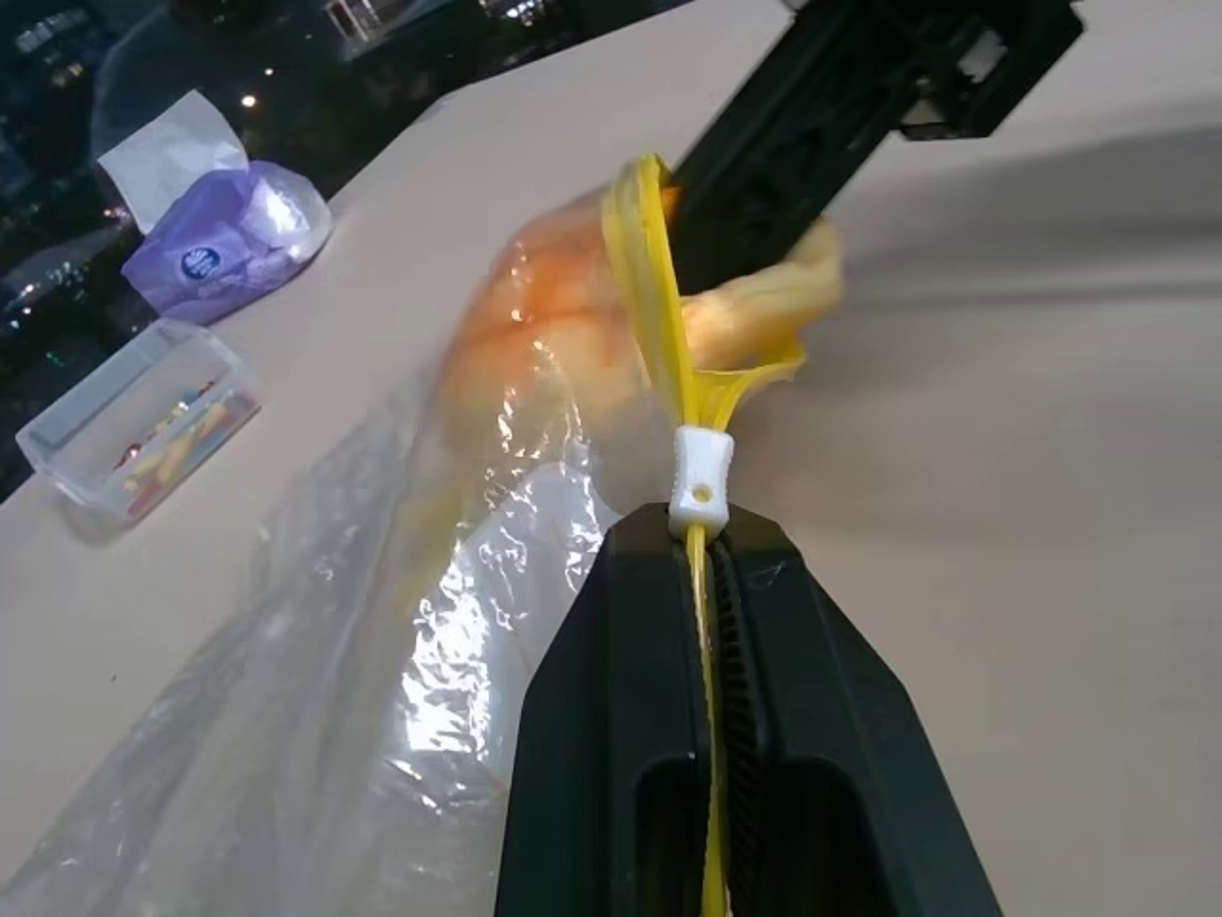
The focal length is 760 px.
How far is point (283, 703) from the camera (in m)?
0.19
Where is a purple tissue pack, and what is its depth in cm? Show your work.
Location: (214, 247)
Opposite edges: (156, 310), (301, 177)
Size in the image = √((301 - 156)² + (310 - 177)²) = 197 px
True size ≈ 13.5 cm
Depth = focal length × true size / size in the image = 760 × 13.5 / 197 = 52.1 cm
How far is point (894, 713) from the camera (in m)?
0.06
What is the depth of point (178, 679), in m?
0.23
